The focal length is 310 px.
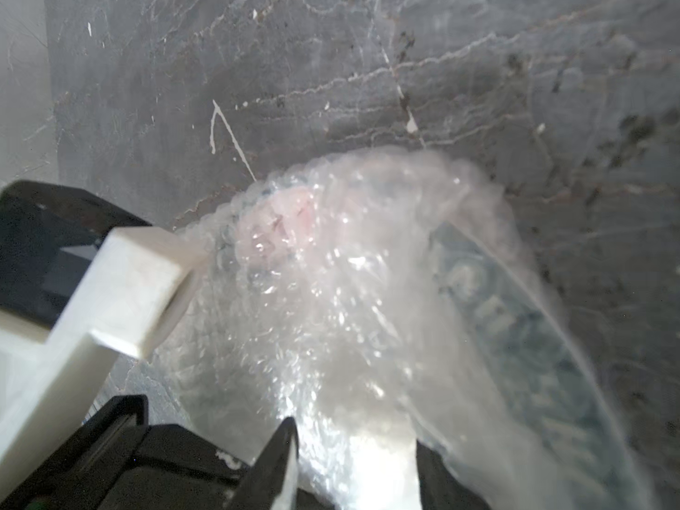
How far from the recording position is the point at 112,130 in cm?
26.1

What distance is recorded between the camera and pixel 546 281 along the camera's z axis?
0.08m

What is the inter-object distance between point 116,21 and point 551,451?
328 mm

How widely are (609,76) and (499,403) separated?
8.1cm

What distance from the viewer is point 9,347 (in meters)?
0.08

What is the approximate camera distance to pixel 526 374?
0.08 meters

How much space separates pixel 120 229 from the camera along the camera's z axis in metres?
0.09

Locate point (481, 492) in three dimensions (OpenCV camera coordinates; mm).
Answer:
(41, 64, 87)

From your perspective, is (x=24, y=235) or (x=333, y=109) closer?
(x=24, y=235)

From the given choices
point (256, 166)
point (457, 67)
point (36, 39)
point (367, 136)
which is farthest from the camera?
point (36, 39)

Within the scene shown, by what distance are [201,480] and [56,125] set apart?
0.42 metres

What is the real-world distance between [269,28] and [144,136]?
0.455ft

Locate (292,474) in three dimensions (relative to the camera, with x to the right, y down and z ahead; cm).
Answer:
(-1.3, 5.7, 8.9)

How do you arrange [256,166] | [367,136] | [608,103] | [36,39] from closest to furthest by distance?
[608,103], [367,136], [256,166], [36,39]

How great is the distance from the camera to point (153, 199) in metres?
0.23

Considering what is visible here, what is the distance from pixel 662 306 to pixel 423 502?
73 millimetres

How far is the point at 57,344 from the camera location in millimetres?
82

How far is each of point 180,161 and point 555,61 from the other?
0.628ft

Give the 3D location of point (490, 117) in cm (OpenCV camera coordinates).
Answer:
(4.0, -3.4, 8.0)

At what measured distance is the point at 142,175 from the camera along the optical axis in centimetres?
23.3

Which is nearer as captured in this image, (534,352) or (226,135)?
(534,352)

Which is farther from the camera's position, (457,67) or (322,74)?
(322,74)

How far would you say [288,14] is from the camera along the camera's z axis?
123mm
